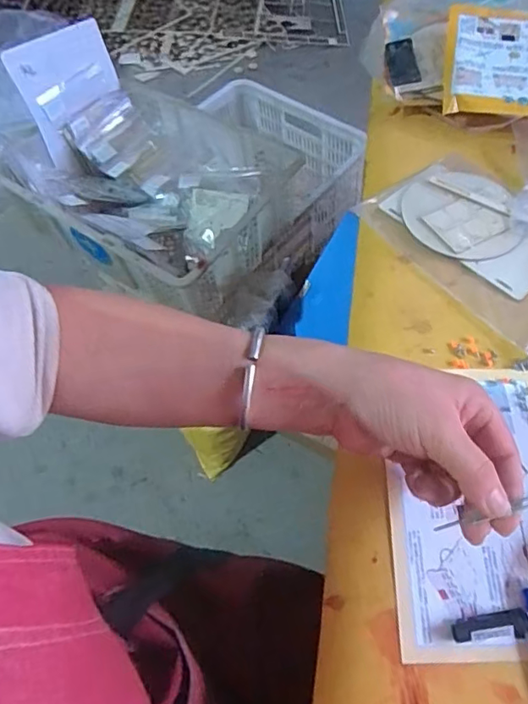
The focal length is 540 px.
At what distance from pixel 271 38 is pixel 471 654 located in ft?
7.610

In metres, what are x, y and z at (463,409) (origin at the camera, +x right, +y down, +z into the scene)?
(0.125, 0.034, 0.321)

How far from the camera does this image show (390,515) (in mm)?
375

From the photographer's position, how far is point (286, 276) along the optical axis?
101.7 centimetres

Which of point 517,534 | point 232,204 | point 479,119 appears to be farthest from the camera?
point 232,204

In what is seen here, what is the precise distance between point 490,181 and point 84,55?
88.3 cm

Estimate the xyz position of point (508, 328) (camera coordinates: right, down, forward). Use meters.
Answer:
(0.216, -0.022, 0.445)

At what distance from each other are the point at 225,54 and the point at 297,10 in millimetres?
475

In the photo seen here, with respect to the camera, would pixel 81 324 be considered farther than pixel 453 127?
No

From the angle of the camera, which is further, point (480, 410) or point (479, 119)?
point (479, 119)

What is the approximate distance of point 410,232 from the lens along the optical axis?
0.513 meters

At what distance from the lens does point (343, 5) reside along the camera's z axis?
2288 millimetres

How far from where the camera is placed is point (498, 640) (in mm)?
328

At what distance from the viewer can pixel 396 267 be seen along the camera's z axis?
0.492m

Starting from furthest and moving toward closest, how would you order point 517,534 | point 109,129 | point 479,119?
point 109,129 → point 479,119 → point 517,534

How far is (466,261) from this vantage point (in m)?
0.485

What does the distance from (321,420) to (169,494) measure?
928 mm

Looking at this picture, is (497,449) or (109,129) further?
(109,129)

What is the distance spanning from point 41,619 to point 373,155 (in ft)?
1.907

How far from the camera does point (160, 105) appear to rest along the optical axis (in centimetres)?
115.9

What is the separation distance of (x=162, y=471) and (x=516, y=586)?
951mm

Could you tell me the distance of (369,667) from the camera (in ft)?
1.085

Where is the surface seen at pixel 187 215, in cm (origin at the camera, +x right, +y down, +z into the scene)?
(-14.1, -27.4, 108.3)
